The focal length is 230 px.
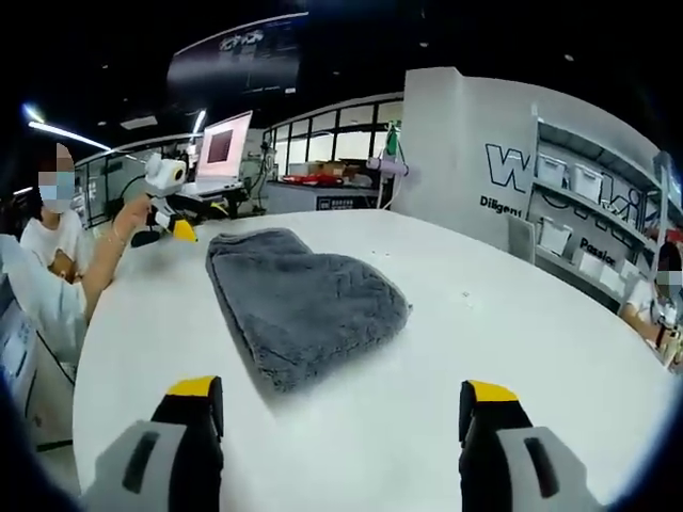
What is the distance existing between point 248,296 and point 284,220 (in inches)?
21.76

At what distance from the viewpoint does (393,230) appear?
0.74 metres

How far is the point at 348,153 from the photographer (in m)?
3.55

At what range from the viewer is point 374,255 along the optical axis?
50.5 cm

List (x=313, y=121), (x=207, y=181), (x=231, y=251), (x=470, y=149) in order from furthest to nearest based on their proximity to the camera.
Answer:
1. (x=313, y=121)
2. (x=470, y=149)
3. (x=207, y=181)
4. (x=231, y=251)

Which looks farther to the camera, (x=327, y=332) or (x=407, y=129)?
(x=407, y=129)

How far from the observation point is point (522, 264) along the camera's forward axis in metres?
0.61

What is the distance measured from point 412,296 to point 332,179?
7.091 ft

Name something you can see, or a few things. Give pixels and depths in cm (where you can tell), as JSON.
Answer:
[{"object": "towel", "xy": [304, 303], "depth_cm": 24.5}, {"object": "seated person", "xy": [48, 256]}]

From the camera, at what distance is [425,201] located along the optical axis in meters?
2.45

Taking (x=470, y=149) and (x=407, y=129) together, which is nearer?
(x=470, y=149)

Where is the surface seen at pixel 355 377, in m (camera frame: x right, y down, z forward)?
(0.013, 0.102, 0.203)

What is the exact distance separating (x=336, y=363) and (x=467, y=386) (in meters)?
0.15

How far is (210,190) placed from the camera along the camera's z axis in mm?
529

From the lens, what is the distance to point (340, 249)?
0.53 meters

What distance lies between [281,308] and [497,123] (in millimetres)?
2752

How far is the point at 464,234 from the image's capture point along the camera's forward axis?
7.317 feet

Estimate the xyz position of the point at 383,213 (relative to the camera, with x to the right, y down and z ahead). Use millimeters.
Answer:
(197, -283, 1027)
